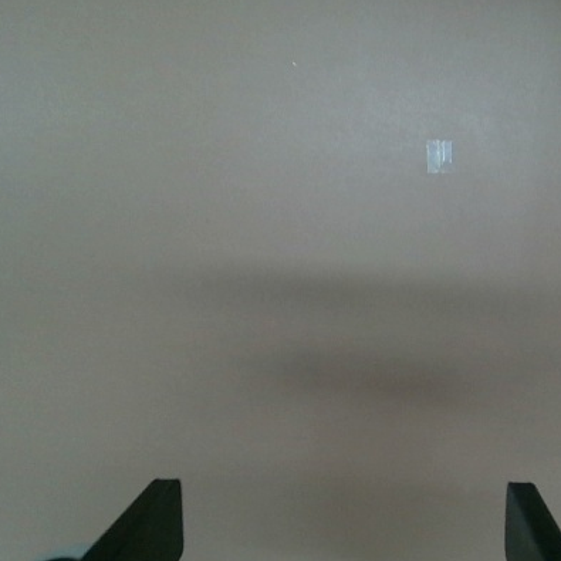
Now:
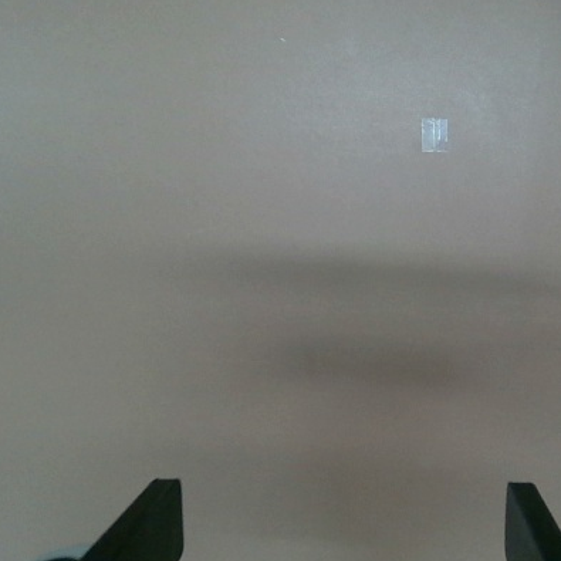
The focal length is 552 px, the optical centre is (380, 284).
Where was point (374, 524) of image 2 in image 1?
[375, 537]
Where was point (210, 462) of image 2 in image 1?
[215, 473]
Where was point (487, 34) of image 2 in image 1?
[491, 61]
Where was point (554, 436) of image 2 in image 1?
[553, 451]
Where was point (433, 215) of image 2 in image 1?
[437, 233]
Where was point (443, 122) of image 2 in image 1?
[448, 144]
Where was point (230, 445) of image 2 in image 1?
[235, 456]
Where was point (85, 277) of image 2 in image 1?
[97, 290]
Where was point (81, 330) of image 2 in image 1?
[91, 341]
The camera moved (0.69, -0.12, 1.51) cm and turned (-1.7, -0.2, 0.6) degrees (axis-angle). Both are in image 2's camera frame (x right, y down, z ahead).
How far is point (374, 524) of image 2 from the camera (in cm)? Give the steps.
In image 1: (375, 537)
Lens distortion: small
Without the rotation = (375, 537) rotated by (1.7, 0.2, -0.6) degrees = (380, 517)
Shift in y = 517 − 524 = -7 px, too small to triangulate
Estimated depth ≈ 60.0 cm
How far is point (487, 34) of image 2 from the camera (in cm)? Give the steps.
In image 1: (491, 61)
Lens distortion: small
Without the rotation = (491, 61) rotated by (1.7, 0.2, -0.6) degrees = (492, 40)
Shift in y = 40 − 34 = 6 px, too small to triangulate
Estimated depth ≈ 49.1 cm
